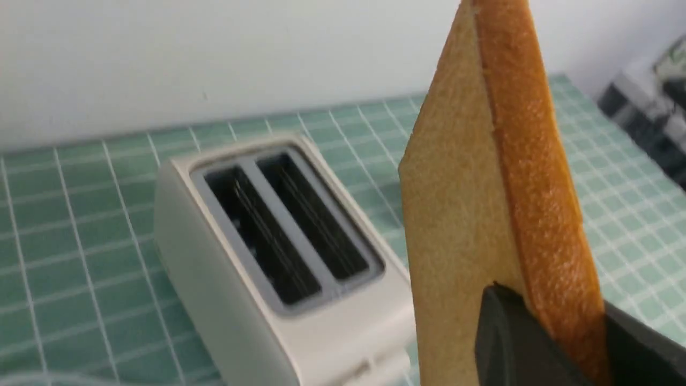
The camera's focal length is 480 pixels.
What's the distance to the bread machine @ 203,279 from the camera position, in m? 0.365 metres
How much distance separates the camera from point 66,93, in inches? 19.4 inches
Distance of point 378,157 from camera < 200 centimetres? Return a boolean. true
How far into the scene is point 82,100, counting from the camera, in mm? 508 millimetres
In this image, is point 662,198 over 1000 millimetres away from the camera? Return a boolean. false
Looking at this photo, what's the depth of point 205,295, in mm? 375 millimetres
